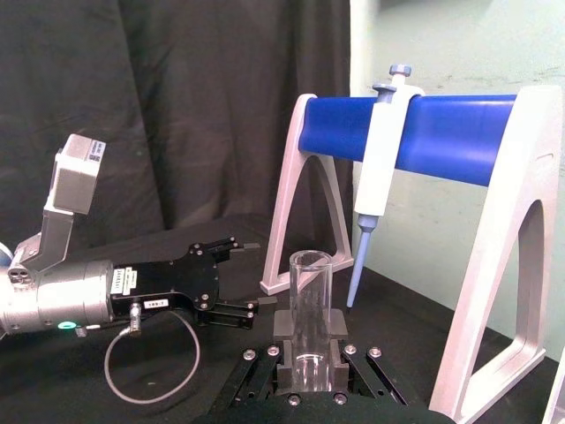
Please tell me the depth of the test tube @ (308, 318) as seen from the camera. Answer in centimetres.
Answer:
14.3 cm
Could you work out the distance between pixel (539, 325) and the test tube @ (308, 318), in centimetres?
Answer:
31.5 cm
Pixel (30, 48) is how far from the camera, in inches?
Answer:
21.3 in
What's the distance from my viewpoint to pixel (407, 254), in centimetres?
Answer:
85.9 cm
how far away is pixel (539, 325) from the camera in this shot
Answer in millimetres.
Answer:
336 mm
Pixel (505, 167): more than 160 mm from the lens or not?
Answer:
yep
